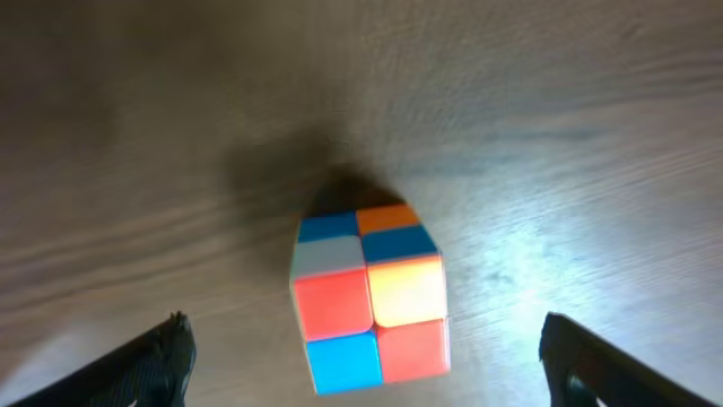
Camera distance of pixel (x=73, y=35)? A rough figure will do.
approx. 0.13 m

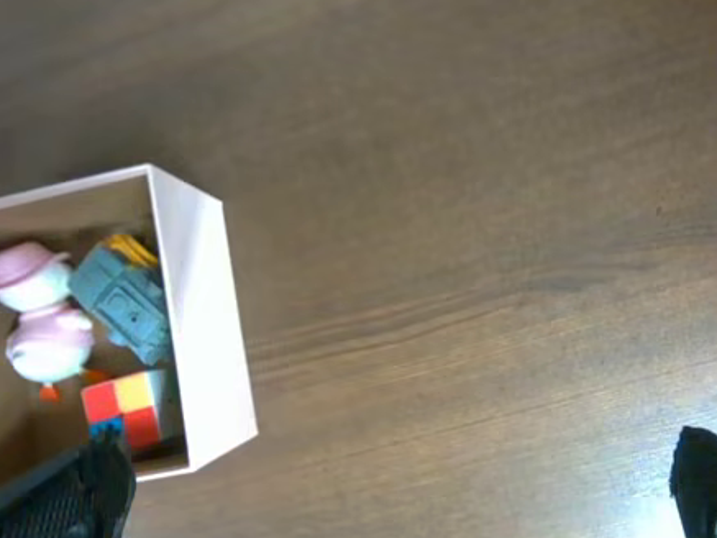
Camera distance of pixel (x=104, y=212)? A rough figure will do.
approx. 0.40 m

